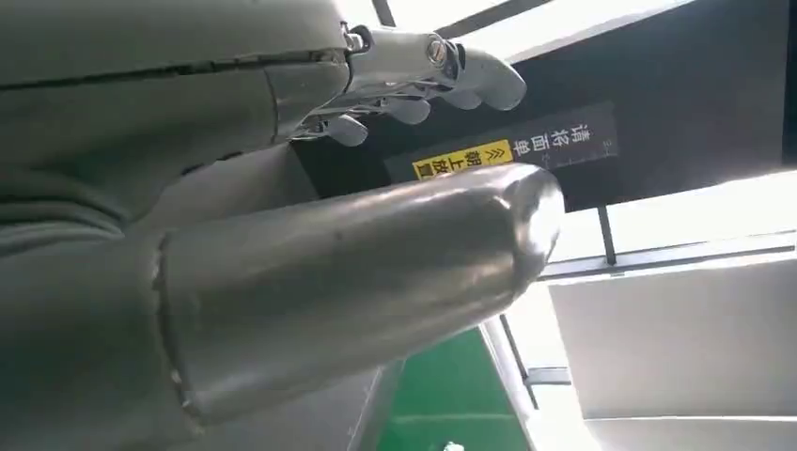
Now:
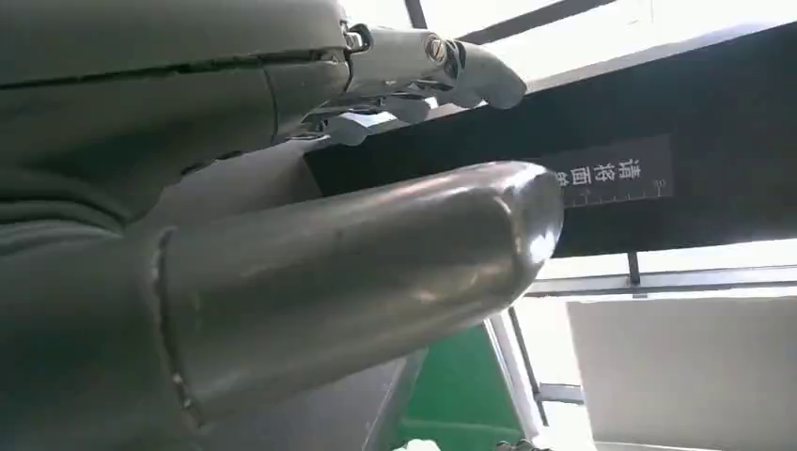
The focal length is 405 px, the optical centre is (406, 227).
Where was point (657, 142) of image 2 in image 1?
[602, 108]
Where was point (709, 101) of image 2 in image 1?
[640, 69]
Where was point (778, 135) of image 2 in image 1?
[698, 96]
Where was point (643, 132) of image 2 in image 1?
[589, 100]
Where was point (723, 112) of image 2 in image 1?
[652, 78]
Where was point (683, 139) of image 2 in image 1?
[623, 104]
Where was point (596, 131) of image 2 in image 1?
[550, 101]
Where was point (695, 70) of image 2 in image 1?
[626, 44]
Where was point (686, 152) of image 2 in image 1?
[626, 115]
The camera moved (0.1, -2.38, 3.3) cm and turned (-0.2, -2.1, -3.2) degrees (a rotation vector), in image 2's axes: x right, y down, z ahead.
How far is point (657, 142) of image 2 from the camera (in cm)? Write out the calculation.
In image 1: (602, 108)
Lens distortion: small
Without the rotation = (602, 108) rotated by (0.2, 2.1, 3.2) degrees = (627, 116)
Shift in x = 627 - 657 = -30 px
Pixels from centre = 627 - 406 = 221 px
Depth = (focal length * move right - pixels from centre * move ahead) / shift = (405 * 0.1 - 221 * 3.3) / (-30) = (40.5 - 729.3) / (-30) = -688.8 / (-30) = 23.0 cm
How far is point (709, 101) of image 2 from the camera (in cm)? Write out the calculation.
In image 1: (640, 69)
Lens distortion: small
Without the rotation = (640, 69) rotated by (0.2, 2.1, 3.2) degrees = (669, 78)
Shift in x = 669 - 709 = -40 px
Pixels from centre = 669 - 406 = 263 px
Depth = (focal length * move right - pixels from centre * move ahead) / shift = (405 * 0.1 - 263 * 3.3) / (-40) = (40.5 - 867.9) / (-40) = -827.4 / (-40) = 20.7 cm
